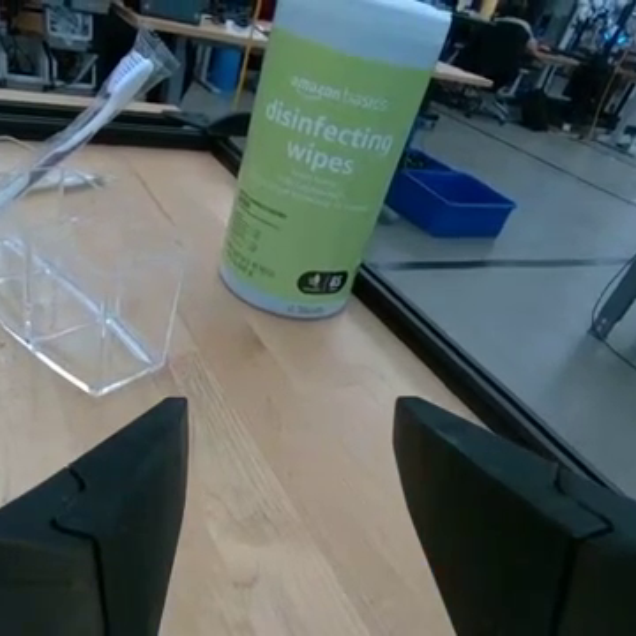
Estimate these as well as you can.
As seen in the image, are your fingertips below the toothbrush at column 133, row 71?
Yes
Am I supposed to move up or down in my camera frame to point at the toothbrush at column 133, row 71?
up
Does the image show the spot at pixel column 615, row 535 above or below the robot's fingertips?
Below
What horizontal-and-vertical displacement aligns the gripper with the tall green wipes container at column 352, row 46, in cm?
5.4 to the right; 8.8 up
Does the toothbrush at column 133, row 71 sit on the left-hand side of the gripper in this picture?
Yes
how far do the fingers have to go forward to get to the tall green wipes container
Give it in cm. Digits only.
25.5
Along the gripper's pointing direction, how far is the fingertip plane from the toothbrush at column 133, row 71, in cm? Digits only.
26.7
